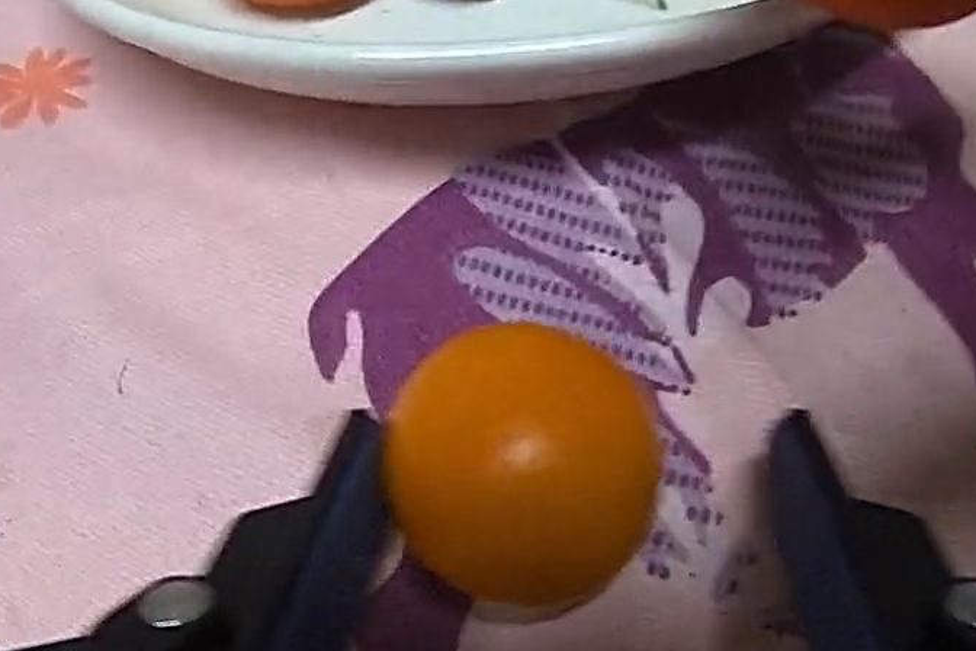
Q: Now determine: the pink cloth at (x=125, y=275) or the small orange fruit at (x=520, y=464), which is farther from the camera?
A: pink cloth
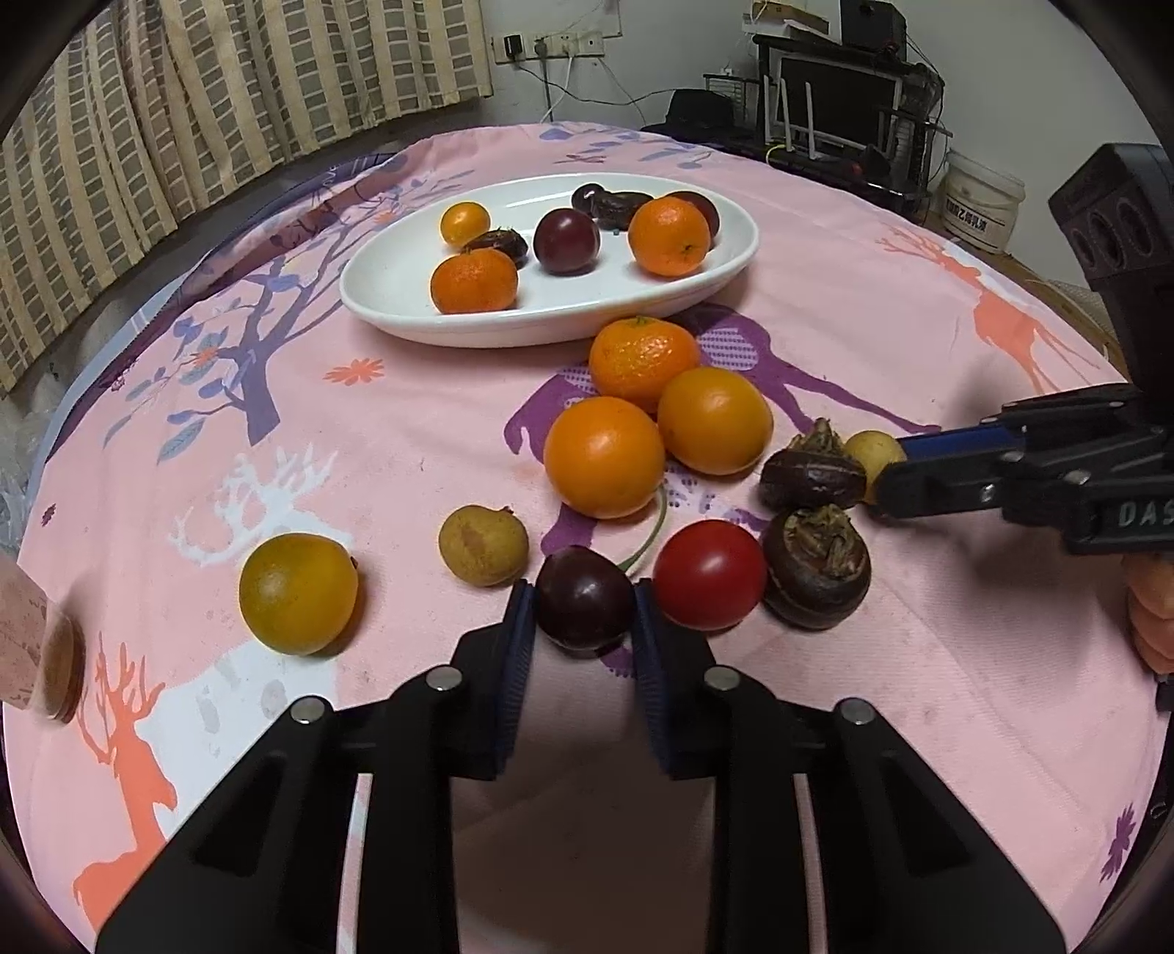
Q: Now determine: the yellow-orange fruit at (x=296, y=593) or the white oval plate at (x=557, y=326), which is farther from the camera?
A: white oval plate
